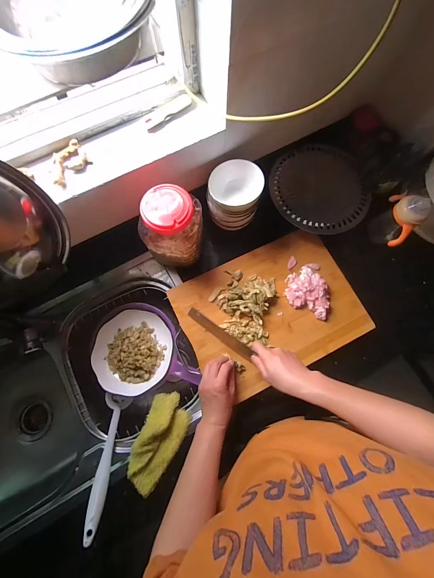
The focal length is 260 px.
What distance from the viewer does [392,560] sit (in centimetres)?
21.5

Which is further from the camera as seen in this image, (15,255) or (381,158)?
(381,158)

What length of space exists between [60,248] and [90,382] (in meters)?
0.320

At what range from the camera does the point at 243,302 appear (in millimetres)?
588

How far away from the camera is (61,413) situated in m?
0.783

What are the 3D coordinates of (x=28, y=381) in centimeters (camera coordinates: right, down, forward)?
(-52.5, 25.3, 76.4)

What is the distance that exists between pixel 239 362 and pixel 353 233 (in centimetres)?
48.5

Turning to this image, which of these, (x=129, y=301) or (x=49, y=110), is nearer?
(x=49, y=110)

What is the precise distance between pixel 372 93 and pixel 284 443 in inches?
29.88

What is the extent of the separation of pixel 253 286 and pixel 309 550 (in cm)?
42.5

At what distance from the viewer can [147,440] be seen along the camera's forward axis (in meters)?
0.542

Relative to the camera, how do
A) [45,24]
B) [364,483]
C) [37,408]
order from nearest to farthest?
[364,483], [45,24], [37,408]

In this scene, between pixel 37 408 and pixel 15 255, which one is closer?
pixel 15 255

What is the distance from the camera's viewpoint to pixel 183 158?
22.07 inches

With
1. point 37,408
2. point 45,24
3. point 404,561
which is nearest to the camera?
point 404,561

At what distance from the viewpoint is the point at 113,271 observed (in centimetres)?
64.1

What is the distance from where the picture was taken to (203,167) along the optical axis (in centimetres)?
58.8

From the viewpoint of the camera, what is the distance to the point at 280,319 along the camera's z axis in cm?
61.3

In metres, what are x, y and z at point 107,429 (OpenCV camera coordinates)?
(-0.238, 0.301, 0.605)

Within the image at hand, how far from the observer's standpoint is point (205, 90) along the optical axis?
0.470 meters

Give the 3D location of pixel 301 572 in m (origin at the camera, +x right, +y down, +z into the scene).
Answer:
(0.068, 0.225, 0.231)

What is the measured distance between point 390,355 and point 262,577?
2.275 ft

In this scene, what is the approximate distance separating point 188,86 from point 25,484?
1.005 m
